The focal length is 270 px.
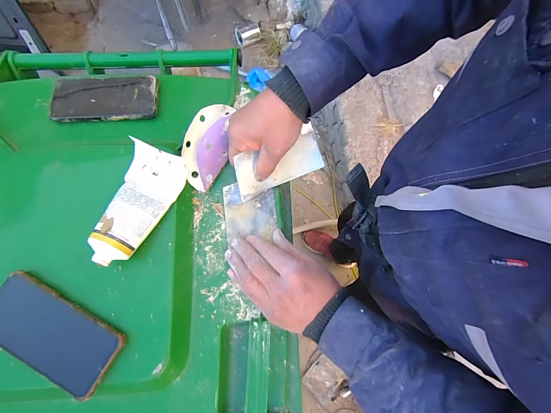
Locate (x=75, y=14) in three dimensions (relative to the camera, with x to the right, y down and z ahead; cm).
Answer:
(-120.3, -115.5, 163.8)

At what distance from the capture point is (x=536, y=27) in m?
0.19

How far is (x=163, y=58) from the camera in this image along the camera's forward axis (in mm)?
497

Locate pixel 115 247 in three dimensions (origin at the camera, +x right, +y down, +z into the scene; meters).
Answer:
(-0.190, 0.048, 0.323)

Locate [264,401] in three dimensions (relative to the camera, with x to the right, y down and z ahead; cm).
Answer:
(-1.3, 24.1, 33.6)

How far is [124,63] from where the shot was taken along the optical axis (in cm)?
49.5

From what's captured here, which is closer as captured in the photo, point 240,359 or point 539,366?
point 539,366

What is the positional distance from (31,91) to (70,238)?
27.8cm

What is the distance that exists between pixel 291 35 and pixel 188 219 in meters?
1.74

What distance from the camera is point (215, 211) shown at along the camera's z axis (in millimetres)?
401

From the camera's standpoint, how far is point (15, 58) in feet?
1.58

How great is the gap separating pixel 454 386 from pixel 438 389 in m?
0.02

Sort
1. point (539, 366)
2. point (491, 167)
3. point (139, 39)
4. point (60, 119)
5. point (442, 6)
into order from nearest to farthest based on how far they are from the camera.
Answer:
point (539, 366), point (491, 167), point (442, 6), point (60, 119), point (139, 39)

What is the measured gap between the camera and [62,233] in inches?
14.17

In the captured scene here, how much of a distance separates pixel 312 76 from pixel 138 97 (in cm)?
29.0

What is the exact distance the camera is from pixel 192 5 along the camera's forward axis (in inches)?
49.13

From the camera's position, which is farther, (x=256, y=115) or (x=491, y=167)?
(x=256, y=115)

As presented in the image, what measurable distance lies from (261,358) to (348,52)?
1.258 ft

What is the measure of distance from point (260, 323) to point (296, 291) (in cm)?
7.8

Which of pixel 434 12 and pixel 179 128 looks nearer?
pixel 434 12

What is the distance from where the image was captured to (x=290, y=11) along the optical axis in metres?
1.70

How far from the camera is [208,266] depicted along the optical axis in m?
0.38

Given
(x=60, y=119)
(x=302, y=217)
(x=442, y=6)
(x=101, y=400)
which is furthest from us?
(x=302, y=217)
